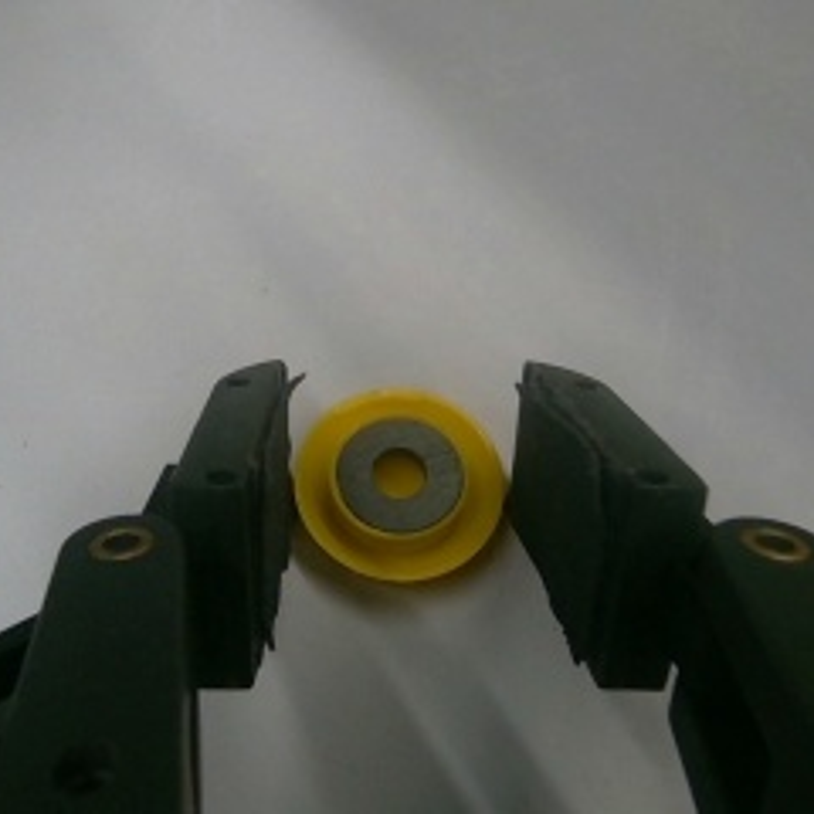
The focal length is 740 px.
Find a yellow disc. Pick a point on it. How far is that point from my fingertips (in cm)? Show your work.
Where the fingertips would meet: pixel (403, 449), depth ≈ 11.2 cm
Yellow disc: pixel (412, 554), depth ≈ 9.7 cm
Ahead = object depth − fingertip depth = 9.7 − 11.2 = -1.5 cm
Right of the fingertips ≈ 0.0 cm
Down from the fingertips ≈ 1.3 cm
Straight-line distance = √(ahead² + right² + down²) = √((-1.5)² + 0.0² + 1.3²) = 2.0 cm
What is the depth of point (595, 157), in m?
0.14
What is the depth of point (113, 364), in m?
0.12
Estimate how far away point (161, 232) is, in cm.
13.4
